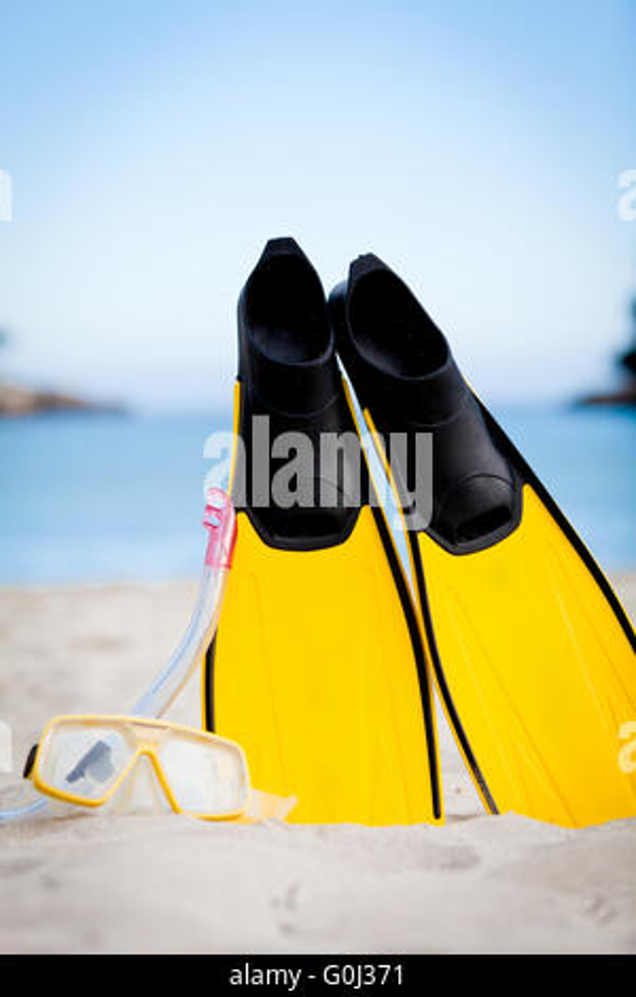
- More than 51 centimetres between the camera and pixel (92, 802)?
- yep
- Estimate how far from the lens the yellow swim fin at pixel (314, 584) is. A rough figure will do. Tell me briefly.
- 114 centimetres from the camera.
- How far off is the clear snorkel tube at pixel (202, 611) from whoever took this picture? A rough figure will do. Tell me briefly.
- 106 centimetres.
- closer to camera: the pink snorkel clip or the mask lens at pixel (83, 760)? Answer in a sentence.
- The mask lens is nearer the lens.
- If you stretched a string from pixel (465, 722) straight to the mask lens at pixel (83, 760), how long would it be? A rough figure will do. Tell me briefly.
- roughly 35 centimetres
- Can you tell how far pixel (435, 455) is from the camera? A rough figure will do. Answer in a sentence.
- I'd estimate 113 centimetres.
- Estimate how far from the lens pixel (297, 416) is. A rough figure will do. Tell me briefly.
- 113 centimetres, roughly.
